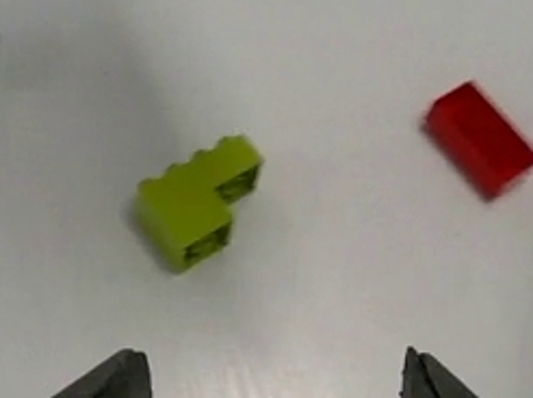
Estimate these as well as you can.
If the robot was trying to centre the red lego near [471, 130], did its aim overshoot to the right?

no

To centre the red lego near [471, 130] by trimming the frame, which side should I trim, left or right?

left

